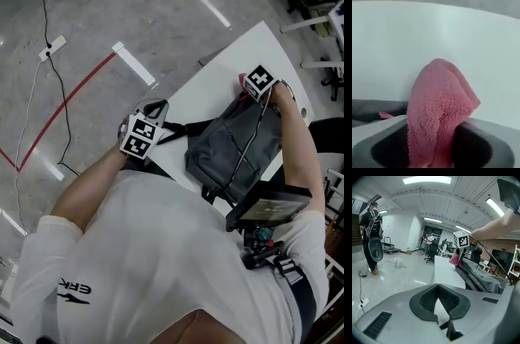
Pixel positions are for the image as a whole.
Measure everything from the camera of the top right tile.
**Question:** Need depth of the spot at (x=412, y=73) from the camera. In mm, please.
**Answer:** The estimated depth of the spot at (x=412, y=73) from the camera is 189 mm.

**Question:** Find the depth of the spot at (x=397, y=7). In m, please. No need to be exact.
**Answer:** In camera coordinates, the spot at (x=397, y=7) has a depth of 0.16 m.

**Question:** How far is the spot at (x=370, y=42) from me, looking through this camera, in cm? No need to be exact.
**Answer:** The depth of the spot at (x=370, y=42) is 17 cm.

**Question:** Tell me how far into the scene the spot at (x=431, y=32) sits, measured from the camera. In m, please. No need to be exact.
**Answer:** The distance from the camera to the spot at (x=431, y=32) is 0.18 m.

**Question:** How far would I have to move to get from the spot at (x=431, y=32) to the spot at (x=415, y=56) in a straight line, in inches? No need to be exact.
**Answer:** The distance of the spot at (x=431, y=32) from the spot at (x=415, y=56) is about 2 in.

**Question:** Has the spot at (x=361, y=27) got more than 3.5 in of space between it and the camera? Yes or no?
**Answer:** yes

